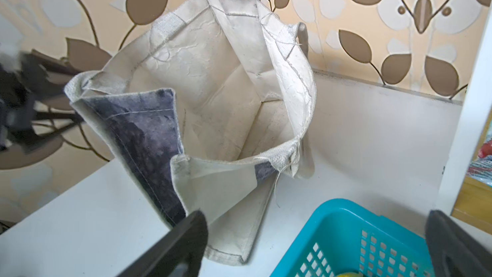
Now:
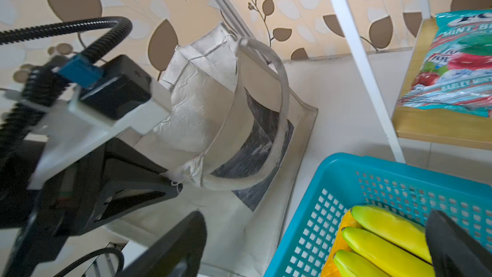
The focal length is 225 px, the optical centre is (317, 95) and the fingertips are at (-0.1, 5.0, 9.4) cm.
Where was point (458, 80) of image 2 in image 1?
out of view
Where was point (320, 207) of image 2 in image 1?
[306, 268]
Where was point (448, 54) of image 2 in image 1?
out of view
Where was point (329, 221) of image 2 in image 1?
out of view
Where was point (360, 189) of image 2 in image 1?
[359, 252]
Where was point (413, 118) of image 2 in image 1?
[486, 200]
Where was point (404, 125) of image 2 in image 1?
[468, 205]
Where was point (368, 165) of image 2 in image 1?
[380, 228]
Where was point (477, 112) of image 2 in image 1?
out of view
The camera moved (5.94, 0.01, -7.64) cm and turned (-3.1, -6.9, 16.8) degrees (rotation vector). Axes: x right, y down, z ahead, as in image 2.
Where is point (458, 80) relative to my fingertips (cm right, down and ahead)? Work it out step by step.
Match in image 1: out of view, so can't triangulate
Depth by eye: about 20.6 cm
Right of the camera = (x - centre x) * depth / focal length = (458 - 317) * 20.6 / 225 = 12.9 cm
Down from the camera = (y - centre y) * depth / focal length = (80 - 95) * 20.6 / 225 = -1.4 cm
Offset = (right, down, depth) - fingertips = (12.9, -1.4, 20.6) - (-0.1, 5.0, 9.4) = (13.0, -6.4, 11.2) cm
Between the fingers? no
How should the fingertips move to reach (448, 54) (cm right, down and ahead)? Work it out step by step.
Match in image 1: out of view, so can't triangulate
Depth by eye: about 23.4 cm
Right of the camera: about 13.6 cm
Down from the camera: about -4.0 cm
Offset = (right, down, depth) - fingertips = (13.6, -4.0, 23.4) - (-0.1, 5.0, 9.4) = (13.7, -9.0, 14.0) cm
Between the fingers? no
